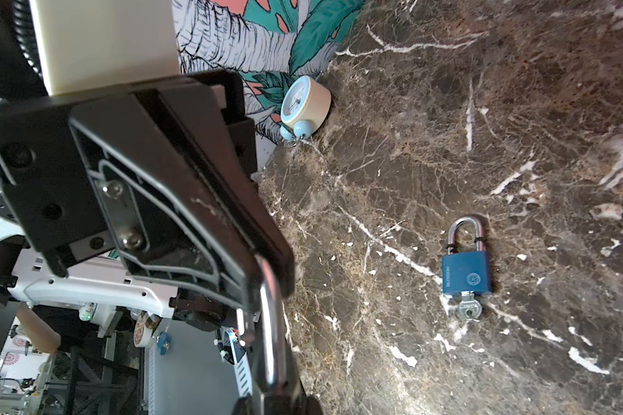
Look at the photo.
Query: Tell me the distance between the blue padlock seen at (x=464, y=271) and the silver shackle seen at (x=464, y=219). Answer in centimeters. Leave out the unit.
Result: 5.1
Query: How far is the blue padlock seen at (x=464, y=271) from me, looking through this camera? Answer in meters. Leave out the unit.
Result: 0.278
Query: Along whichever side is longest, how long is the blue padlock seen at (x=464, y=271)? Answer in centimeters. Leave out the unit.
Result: 7.4
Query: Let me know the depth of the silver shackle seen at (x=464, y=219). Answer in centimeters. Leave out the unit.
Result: 29.9
